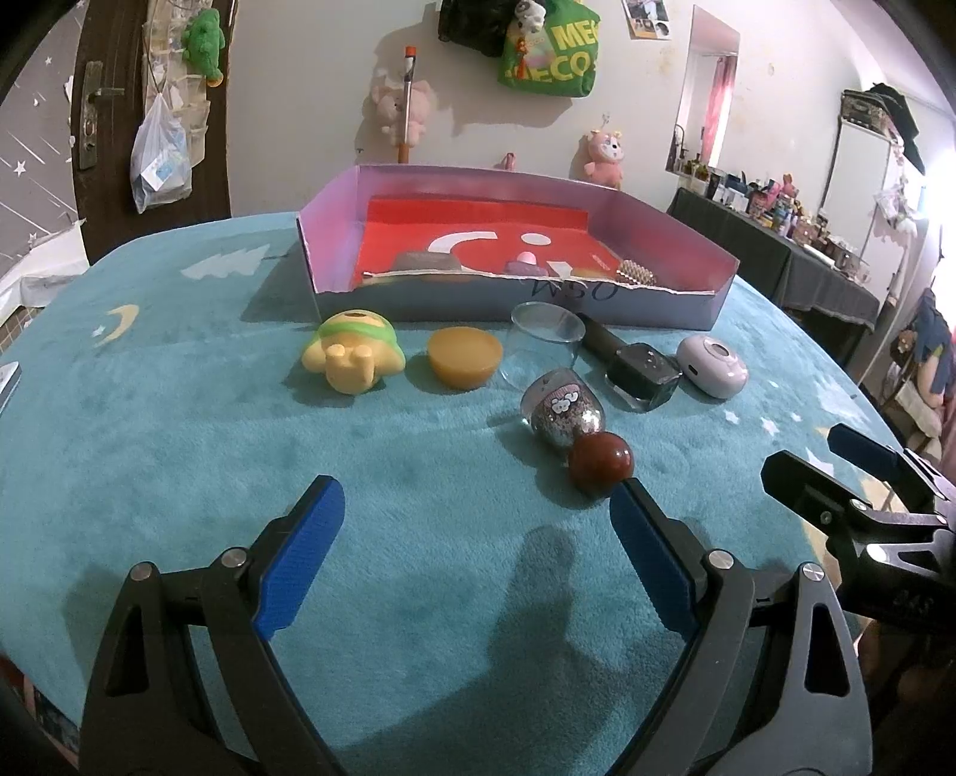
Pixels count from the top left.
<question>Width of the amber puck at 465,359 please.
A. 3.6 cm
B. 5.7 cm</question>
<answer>A</answer>
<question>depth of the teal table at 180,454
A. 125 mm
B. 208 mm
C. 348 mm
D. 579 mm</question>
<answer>A</answer>
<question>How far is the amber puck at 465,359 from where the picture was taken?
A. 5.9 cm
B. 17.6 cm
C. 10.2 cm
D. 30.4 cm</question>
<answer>B</answer>
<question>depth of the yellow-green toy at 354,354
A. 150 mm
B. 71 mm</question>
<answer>A</answer>
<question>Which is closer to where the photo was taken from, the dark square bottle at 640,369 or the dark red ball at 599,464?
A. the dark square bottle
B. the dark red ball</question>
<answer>B</answer>
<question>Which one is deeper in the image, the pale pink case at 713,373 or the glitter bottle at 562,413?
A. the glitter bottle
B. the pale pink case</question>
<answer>B</answer>
